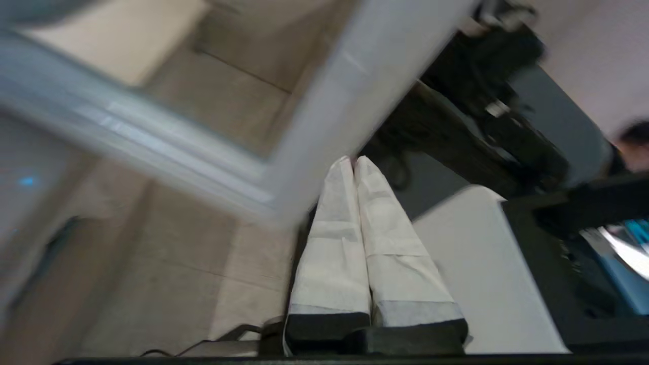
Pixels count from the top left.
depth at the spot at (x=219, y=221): 42.4 inches
